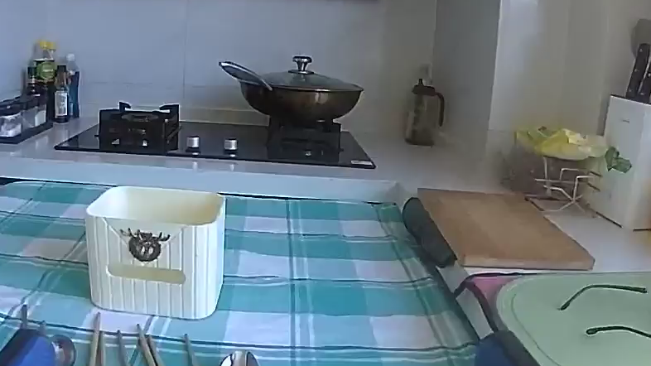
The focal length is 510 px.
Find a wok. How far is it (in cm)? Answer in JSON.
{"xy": [301, 96], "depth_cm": 117.5}
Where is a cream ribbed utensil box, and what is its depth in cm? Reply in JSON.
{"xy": [154, 242], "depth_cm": 56.9}
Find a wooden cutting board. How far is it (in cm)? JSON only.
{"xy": [489, 230], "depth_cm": 71.7}
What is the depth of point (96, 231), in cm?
57.3
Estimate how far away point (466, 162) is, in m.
1.20
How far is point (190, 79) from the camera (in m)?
1.57
